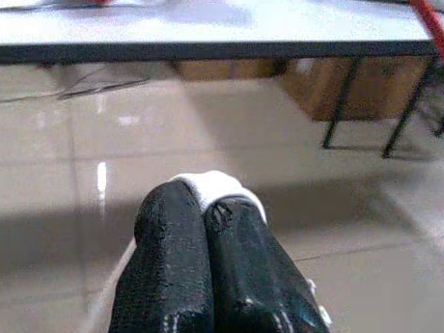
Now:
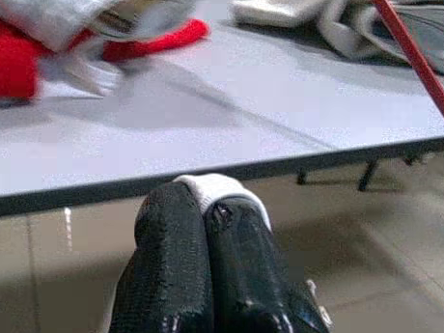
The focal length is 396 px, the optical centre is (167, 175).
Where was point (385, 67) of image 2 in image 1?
[385, 3]
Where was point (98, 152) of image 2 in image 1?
[154, 33]
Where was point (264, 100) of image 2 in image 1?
[276, 16]
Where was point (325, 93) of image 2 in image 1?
[325, 14]
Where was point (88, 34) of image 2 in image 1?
out of view
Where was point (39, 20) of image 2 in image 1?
out of view
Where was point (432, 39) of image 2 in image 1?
out of view
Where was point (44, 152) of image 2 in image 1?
[118, 31]
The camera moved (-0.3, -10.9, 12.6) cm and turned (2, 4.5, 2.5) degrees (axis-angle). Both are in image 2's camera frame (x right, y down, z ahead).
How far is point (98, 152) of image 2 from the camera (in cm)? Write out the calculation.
Match in image 1: (154, 33)
Lens distortion: small
Without the rotation = (154, 33) rotated by (-2, -4.5, -2.5) degrees = (117, 49)
Shift in y = 49 - 152 = -103 px
Pixels from centre = 49 - 175 = -126 px
Depth = (focal length · move down - pixels from centre · move ahead) / shift = (396 · (-10.9) - (-126) · 12.6) / (-103) = (-4316.4 - (-1587.6)) / (-103) = -2728.8 / (-103) = 26.5 cm
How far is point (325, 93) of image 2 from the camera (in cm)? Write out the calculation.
Match in image 1: (325, 14)
Lens distortion: small
Without the rotation = (325, 14) rotated by (-2, -4.5, -2.5) degrees = (282, 28)
Shift in y = 28 - 93 = -65 px
Pixels from centre = 28 - 175 = -147 px
Depth = (focal length · move down - pixels from centre · move ahead) / shift = (396 · (-10.9) - (-147) · 12.6) / (-65) = (-4316.4 - (-1852.2)) / (-65) = -2464.2 / (-65) = 37.9 cm
